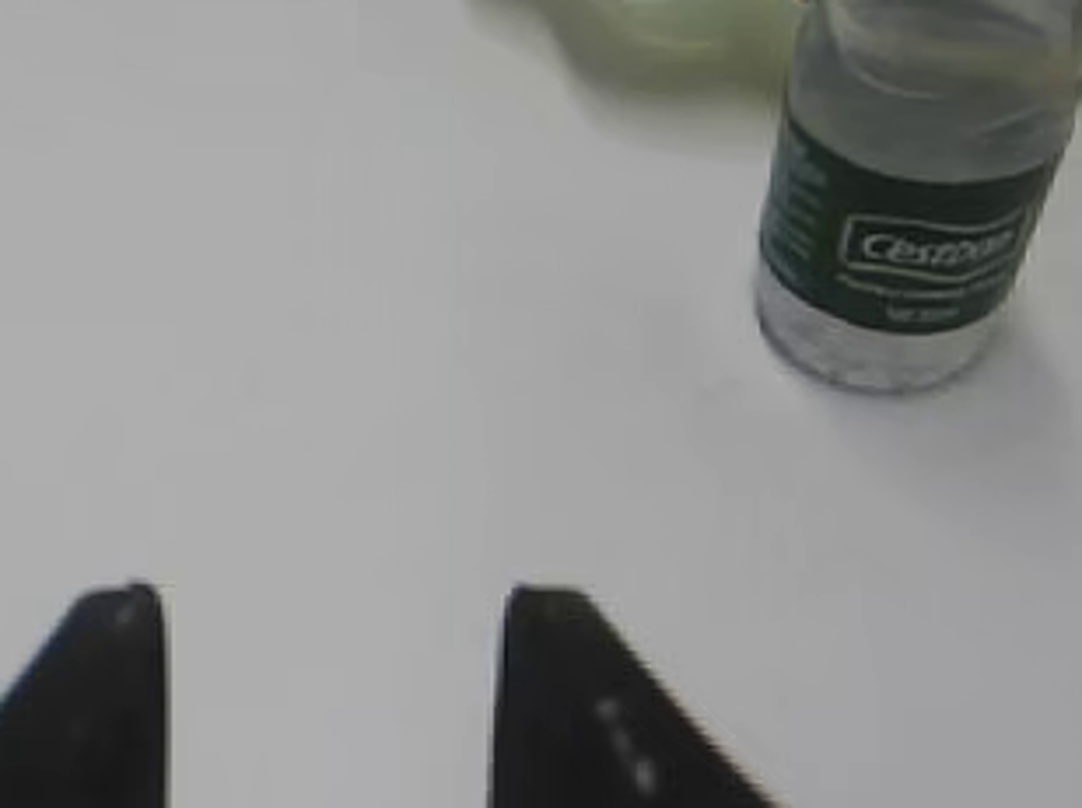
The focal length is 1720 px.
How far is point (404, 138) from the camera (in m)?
0.51
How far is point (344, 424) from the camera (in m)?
0.44
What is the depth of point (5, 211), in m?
0.50
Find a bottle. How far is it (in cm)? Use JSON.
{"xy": [954, 15], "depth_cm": 36.1}
